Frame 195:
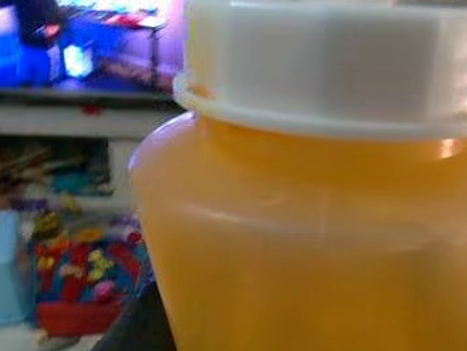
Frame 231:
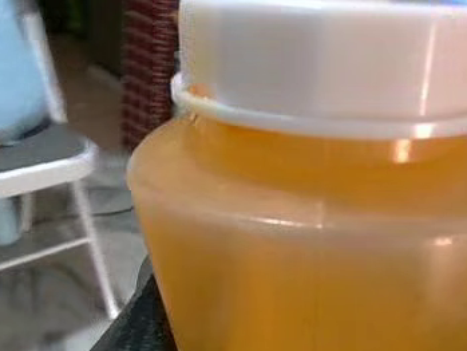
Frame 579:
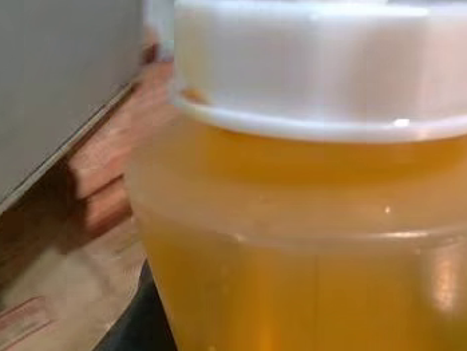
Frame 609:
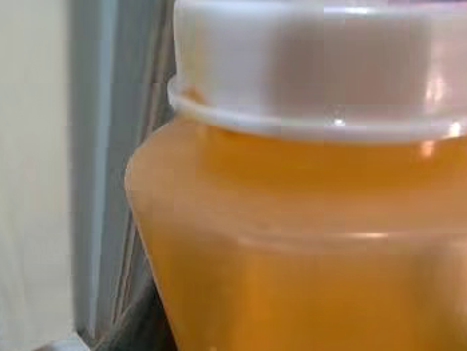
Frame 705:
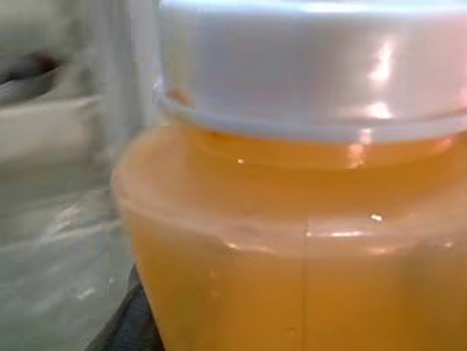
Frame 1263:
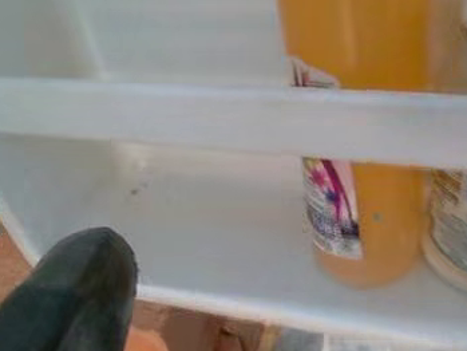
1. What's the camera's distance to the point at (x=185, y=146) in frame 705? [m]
0.066 m
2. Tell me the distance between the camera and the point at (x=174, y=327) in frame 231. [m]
0.062 m
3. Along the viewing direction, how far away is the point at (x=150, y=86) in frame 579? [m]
0.733 m
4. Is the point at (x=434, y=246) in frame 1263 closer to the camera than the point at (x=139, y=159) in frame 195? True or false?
false
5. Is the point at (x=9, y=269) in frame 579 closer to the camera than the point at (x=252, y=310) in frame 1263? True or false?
false
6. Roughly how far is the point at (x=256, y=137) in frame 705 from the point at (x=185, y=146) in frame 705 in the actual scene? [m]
0.010 m
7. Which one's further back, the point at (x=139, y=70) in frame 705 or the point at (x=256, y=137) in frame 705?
the point at (x=139, y=70) in frame 705
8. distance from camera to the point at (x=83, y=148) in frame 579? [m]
0.674 m
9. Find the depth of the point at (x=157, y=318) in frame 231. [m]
0.065 m
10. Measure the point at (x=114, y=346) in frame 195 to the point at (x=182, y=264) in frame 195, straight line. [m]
0.015 m
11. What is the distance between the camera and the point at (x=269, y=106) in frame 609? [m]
0.057 m
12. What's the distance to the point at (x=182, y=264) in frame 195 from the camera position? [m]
0.058 m
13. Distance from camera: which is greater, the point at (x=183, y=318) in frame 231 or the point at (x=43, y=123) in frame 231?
the point at (x=43, y=123) in frame 231
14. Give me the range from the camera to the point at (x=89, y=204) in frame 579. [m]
0.735 m
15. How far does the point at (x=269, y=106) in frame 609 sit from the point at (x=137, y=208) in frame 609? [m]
0.019 m
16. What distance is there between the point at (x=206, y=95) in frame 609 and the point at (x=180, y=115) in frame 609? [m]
0.009 m
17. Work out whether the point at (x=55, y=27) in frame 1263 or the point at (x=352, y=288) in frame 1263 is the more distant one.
the point at (x=55, y=27) in frame 1263
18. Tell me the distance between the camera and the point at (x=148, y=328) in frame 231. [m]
0.063 m
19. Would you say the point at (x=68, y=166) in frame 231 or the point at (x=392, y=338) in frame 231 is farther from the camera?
the point at (x=68, y=166) in frame 231
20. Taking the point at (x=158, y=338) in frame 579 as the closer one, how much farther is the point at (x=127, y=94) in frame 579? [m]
0.652 m
